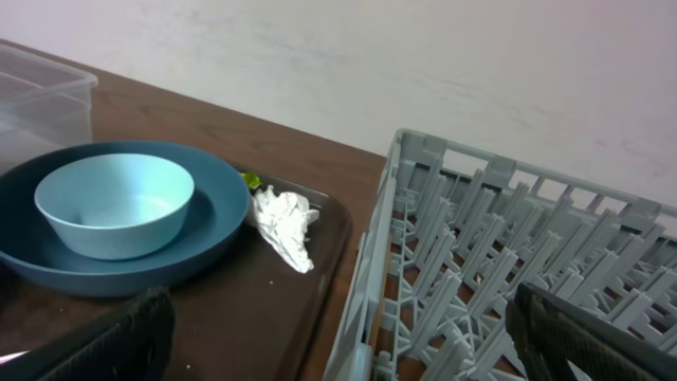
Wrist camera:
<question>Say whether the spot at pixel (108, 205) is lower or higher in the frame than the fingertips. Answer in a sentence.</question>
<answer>The spot at pixel (108, 205) is higher in the frame.</answer>
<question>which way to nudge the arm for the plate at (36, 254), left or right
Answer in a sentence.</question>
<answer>Horizontally, the plate is offset from the gripper to the left.</answer>
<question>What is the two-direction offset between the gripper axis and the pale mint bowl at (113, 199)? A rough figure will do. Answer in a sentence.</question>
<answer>To center the pale mint bowl at (113, 199) on the tool axis, the gripper moves 9 inches left and 3 inches down.</answer>
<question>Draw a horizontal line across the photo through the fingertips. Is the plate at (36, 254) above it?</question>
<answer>Yes.</answer>
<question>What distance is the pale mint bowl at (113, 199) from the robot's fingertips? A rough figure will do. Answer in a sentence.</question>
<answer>The pale mint bowl lies roughly 13 inches from the fingertips.</answer>
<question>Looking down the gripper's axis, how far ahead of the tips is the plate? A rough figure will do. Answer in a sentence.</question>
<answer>The axial distance from the jaws to the plate is 6 inches.</answer>
